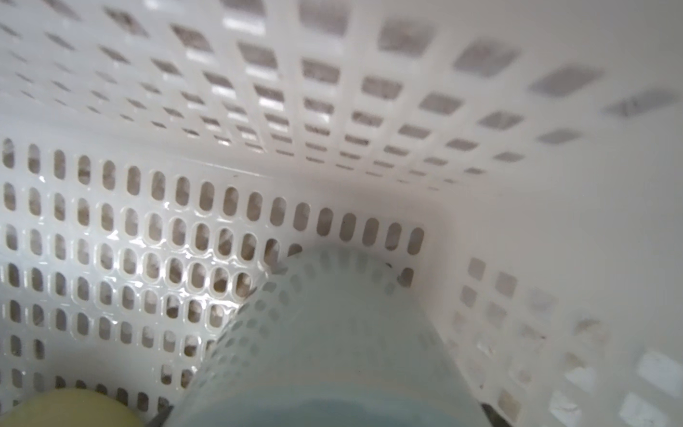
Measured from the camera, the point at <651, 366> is seven centimetres away.
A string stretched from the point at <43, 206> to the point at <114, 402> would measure eight centimetres.
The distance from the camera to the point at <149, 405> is fourteen centimetres.
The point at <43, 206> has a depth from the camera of twelve centimetres.
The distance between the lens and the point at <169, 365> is fourteen centimetres.
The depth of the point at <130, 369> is fourteen centimetres.
